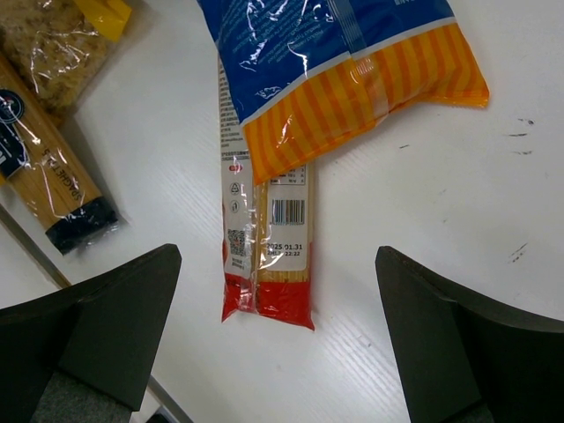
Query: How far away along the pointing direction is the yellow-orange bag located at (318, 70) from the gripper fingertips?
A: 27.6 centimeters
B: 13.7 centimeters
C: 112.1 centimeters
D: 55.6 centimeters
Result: B
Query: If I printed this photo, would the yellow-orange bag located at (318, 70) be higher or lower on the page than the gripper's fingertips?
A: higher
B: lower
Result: A
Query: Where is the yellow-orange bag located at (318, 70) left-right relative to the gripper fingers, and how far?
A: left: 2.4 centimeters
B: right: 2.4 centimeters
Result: B
